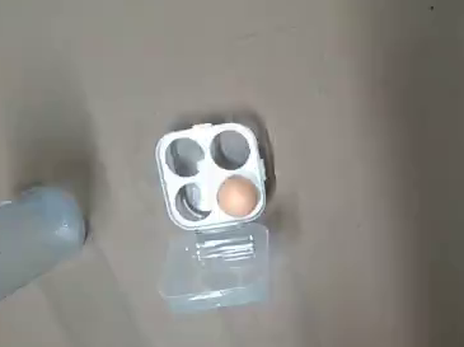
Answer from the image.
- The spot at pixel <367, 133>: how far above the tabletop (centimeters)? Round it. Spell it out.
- zero centimetres
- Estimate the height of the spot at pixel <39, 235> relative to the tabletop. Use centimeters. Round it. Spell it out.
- eight centimetres
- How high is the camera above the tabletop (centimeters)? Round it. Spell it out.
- fifty-three centimetres
